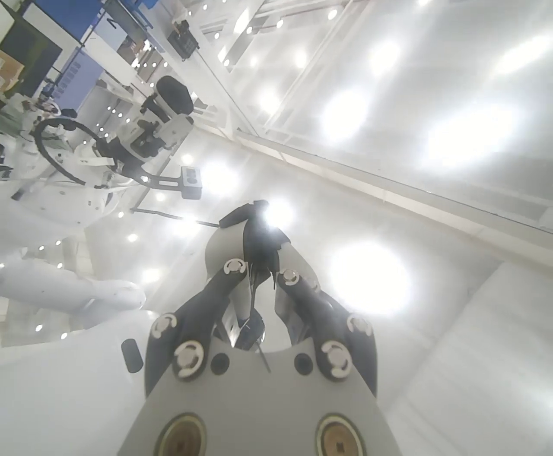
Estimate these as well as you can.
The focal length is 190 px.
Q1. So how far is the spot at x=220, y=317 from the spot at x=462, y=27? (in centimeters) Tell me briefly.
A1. The real-world distance between the spot at x=220, y=317 and the spot at x=462, y=27 is approximately 489.7 centimeters.

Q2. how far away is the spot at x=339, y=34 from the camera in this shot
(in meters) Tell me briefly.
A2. From the viewpoint of this photo, the spot at x=339, y=34 is 3.868 meters away.

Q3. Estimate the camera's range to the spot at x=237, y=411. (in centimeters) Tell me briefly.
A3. Along the camera's viewing axis, the spot at x=237, y=411 is 5.1 centimeters out.

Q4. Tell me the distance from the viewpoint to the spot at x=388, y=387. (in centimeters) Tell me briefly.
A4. In camera coordinates, the spot at x=388, y=387 has a depth of 349.3 centimeters.

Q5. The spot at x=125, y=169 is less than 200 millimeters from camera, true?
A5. No.

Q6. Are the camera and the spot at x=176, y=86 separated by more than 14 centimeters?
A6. Yes.

